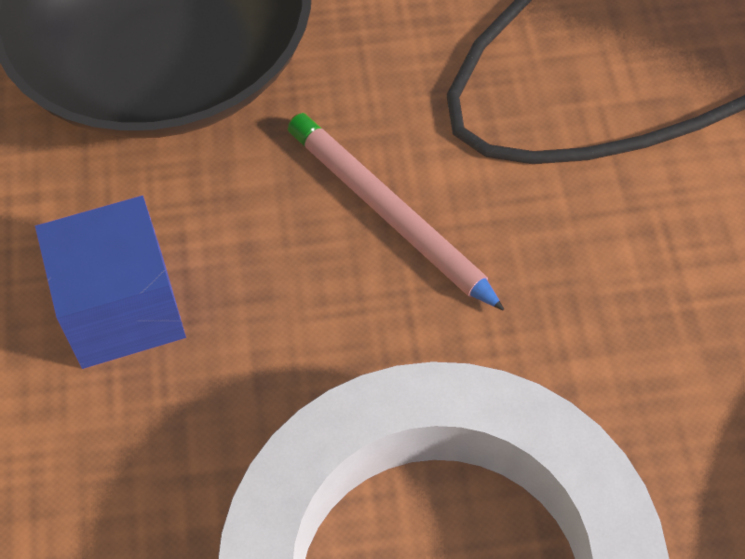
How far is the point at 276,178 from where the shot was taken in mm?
410

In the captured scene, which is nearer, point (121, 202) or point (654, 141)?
point (121, 202)

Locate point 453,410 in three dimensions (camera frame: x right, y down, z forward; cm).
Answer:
(2.2, 3.5, 34.1)

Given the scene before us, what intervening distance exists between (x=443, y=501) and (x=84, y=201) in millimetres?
152

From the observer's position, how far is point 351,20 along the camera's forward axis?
0.44 m

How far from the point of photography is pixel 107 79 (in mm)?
427

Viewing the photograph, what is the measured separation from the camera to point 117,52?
433 millimetres

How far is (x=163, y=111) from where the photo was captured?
42.0cm

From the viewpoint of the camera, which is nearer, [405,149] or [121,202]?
[121,202]

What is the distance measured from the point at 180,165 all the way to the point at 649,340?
0.16 m

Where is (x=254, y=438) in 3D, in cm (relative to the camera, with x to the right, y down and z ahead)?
(-3.4, 4.6, 36.5)

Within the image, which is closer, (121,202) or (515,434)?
(515,434)

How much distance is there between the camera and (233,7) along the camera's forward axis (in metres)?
0.44

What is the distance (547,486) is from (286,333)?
92 millimetres

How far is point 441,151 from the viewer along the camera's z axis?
414 mm

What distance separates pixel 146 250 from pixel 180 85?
0.09 meters

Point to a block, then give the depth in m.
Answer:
(109,282), 0.355 m

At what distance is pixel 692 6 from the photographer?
0.44 meters
